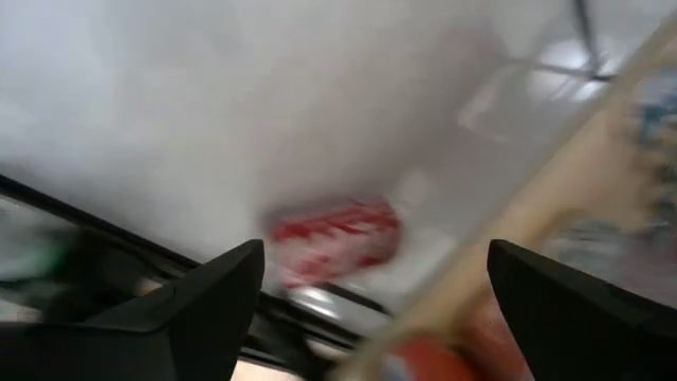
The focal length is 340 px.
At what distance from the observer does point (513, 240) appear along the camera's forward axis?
8.73 inches

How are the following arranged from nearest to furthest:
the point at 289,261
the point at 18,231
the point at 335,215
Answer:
1. the point at 18,231
2. the point at 289,261
3. the point at 335,215

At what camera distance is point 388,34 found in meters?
0.277

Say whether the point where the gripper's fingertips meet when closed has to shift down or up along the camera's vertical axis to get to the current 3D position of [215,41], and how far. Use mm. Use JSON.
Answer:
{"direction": "up", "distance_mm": 121}

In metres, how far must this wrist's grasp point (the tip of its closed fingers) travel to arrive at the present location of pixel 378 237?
0.211

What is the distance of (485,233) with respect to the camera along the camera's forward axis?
22.4 centimetres

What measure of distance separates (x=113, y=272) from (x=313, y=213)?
0.167 m

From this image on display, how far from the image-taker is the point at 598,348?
2.54 inches

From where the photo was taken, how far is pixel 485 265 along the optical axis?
0.221 metres

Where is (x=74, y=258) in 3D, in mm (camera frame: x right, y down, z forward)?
(-184, 45, 233)

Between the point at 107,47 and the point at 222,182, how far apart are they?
11.8 centimetres

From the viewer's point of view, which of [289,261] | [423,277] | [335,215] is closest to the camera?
[289,261]

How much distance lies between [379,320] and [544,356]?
41.3 centimetres

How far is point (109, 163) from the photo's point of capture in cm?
23.6

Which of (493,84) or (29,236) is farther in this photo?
(493,84)

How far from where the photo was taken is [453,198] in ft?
1.349

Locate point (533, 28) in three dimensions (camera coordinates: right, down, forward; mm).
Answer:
(192, -165, 337)

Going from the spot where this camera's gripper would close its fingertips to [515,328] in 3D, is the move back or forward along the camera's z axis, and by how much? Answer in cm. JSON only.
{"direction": "back", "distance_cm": 1.9}

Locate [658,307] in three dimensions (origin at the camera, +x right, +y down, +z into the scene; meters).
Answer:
(0.059, 0.021, 0.063)

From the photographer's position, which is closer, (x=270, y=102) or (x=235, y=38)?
(x=235, y=38)

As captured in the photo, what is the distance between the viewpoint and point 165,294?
0.227 feet

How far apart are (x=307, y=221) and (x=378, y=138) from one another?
10.2cm

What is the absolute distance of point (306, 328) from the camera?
1.275 ft

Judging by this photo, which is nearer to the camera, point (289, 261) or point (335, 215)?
point (289, 261)

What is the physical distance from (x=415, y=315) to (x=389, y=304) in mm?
243

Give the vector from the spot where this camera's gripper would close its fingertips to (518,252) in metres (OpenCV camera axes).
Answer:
(0.038, -0.003, -0.017)

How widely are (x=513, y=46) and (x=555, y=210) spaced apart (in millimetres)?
195
